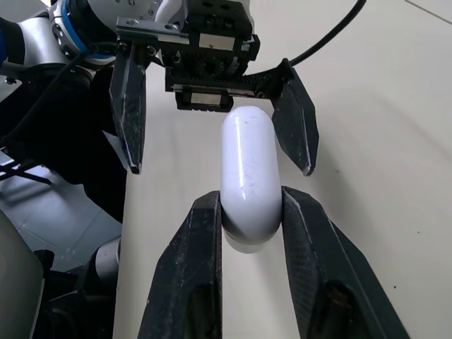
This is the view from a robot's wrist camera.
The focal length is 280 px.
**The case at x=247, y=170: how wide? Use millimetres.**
About 20 mm.

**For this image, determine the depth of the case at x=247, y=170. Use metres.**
0.09 m, roughly.

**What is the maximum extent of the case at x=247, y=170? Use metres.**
About 0.05 m, I think.

